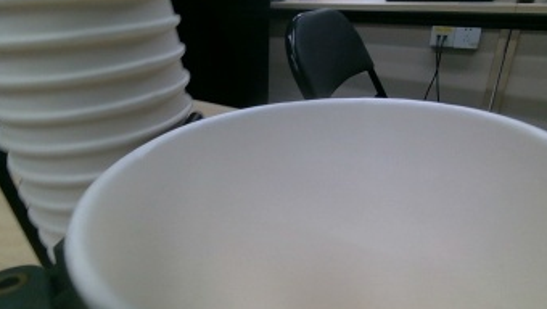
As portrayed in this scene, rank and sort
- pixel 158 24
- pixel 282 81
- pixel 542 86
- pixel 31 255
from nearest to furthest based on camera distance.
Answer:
1. pixel 158 24
2. pixel 31 255
3. pixel 542 86
4. pixel 282 81

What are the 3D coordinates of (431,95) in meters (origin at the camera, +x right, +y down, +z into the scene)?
(0.672, -0.248, 1.464)

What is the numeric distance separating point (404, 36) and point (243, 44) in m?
0.66

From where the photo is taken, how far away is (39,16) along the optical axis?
12.2 cm

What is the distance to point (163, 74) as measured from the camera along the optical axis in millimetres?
152

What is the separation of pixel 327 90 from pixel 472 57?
0.89 meters

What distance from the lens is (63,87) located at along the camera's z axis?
0.431 feet

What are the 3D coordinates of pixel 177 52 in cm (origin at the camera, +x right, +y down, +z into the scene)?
(-4.2, -4.5, 15.7)

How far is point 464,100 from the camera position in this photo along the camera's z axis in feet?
4.62

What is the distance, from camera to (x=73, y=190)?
0.15 metres

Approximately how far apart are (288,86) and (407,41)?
0.57m

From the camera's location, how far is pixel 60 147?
5.47 inches

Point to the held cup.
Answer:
(348,242)

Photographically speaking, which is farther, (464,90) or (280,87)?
(280,87)

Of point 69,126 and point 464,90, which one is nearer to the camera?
point 69,126

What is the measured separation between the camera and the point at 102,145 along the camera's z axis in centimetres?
14.2

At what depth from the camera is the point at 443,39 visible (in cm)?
132.8

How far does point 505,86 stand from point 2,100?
155.0cm
